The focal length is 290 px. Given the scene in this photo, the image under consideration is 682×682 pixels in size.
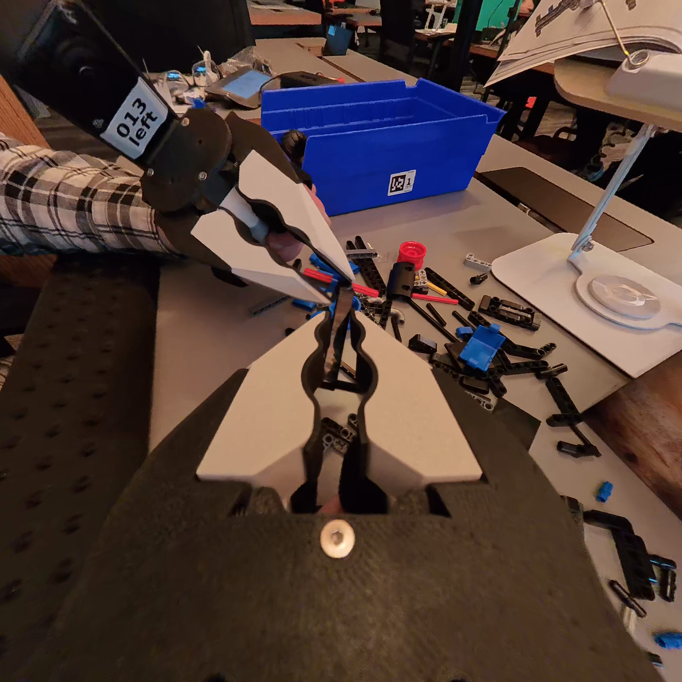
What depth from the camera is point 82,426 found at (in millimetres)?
194

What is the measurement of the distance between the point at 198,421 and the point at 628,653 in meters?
0.09

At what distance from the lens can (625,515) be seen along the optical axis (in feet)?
0.60

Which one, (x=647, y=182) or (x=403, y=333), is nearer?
(x=403, y=333)

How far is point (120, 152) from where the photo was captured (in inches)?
6.88

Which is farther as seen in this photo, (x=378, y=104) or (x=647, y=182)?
(x=647, y=182)

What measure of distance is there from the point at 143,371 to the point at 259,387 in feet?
0.66

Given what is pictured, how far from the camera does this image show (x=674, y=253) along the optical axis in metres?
0.36

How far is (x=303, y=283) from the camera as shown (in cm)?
16.3

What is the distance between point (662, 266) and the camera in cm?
34.6

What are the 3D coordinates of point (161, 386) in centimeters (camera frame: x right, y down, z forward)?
(-14.8, 3.7, 23.5)

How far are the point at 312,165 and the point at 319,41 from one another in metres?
1.50

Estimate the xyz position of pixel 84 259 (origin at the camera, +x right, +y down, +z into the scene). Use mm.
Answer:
(-270, -85, 301)

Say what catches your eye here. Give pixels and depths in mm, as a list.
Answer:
- table [221, 343]: 264 mm
- black-and-white plaid sleeve [70, 199]: 263 mm
- bright blue bin [372, 147]: 345 mm
- red wheel hub [412, 254]: 332 mm
- black beam [337, 332]: 146 mm

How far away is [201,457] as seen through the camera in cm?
6.7

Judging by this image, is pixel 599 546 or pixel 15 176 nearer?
pixel 599 546

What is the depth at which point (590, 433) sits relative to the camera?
21.6 cm

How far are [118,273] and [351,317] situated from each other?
29.0 cm
